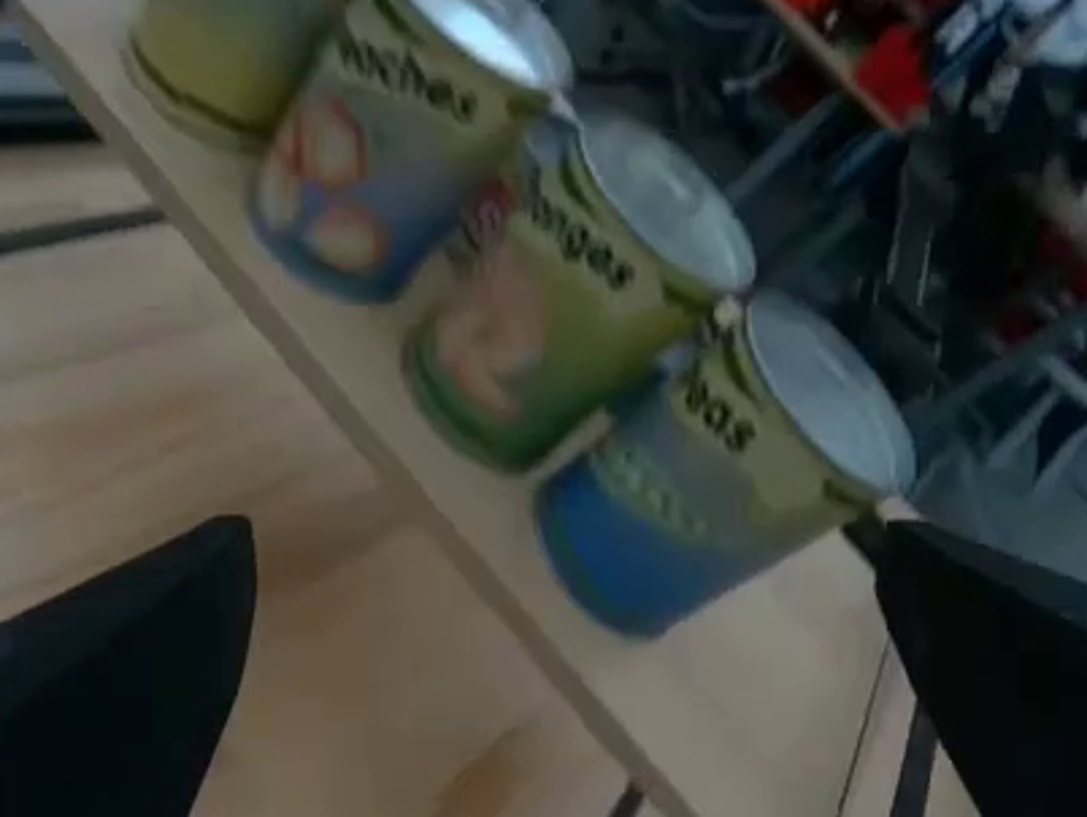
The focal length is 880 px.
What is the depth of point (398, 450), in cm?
27.3
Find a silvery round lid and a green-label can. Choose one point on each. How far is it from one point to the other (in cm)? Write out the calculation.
Silvery round lid: at (674, 209), depth ≈ 25.6 cm
Green-label can: at (620, 255), depth ≈ 23.4 cm
Difference in the image plane ≈ 2.5 cm
Depth difference = 25.6 − 23.4 = 2.2 cm
Total distance = √(difference in the image plane² + depth difference²) = √(2.5² + 2.2²) = 3.3 cm
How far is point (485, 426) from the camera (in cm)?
28.1
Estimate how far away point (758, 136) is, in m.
3.591
